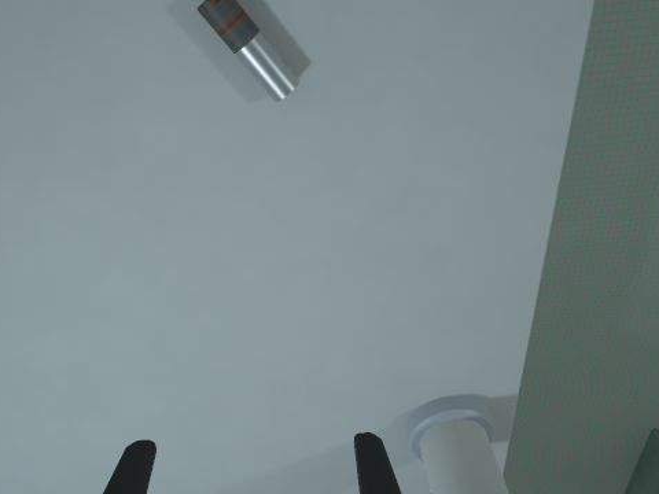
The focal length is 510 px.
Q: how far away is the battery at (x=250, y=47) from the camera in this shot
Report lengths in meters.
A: approximately 0.303m
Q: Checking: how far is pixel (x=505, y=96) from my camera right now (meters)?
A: approximately 0.353m
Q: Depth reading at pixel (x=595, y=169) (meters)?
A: approximately 1.470m
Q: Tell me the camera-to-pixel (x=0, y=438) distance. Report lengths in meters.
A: approximately 0.504m
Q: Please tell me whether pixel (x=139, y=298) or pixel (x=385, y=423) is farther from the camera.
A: pixel (x=385, y=423)
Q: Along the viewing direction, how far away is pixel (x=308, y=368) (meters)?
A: approximately 0.483m
